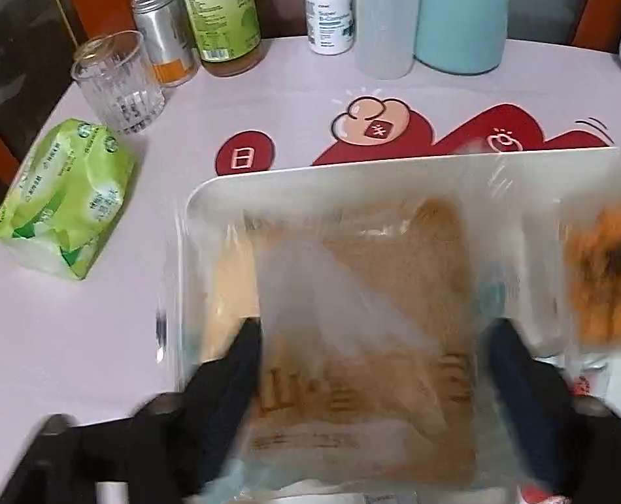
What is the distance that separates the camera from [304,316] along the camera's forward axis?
0.461 feet

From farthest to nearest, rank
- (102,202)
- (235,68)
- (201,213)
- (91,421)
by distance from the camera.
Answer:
(235,68)
(102,202)
(91,421)
(201,213)

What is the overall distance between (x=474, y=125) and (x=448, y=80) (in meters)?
0.07

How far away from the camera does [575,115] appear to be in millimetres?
338

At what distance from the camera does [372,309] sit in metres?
0.14

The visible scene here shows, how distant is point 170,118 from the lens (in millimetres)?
385

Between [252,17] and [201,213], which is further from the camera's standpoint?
[252,17]

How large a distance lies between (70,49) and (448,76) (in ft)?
1.81

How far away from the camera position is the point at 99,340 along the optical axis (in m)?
0.28

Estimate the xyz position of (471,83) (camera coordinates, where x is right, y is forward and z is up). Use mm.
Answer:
(164, 368, 175)

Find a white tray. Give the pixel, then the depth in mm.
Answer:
(400, 173), 221 mm

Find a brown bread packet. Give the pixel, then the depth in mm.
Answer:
(361,343), 133 mm

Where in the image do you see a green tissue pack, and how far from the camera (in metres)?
[62, 198], 0.295 metres

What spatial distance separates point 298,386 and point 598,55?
55.8cm

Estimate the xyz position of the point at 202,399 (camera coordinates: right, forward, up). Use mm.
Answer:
(-24, 81, -32)

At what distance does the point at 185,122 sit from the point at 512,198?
31.0cm

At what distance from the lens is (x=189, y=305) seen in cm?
19.4

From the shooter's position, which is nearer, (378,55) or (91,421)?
(91,421)

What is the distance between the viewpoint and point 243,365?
9.5 centimetres

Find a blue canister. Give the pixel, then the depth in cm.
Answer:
[464,8], 30.7 cm

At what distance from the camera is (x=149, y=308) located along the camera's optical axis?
0.28 m

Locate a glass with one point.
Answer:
(117, 87)
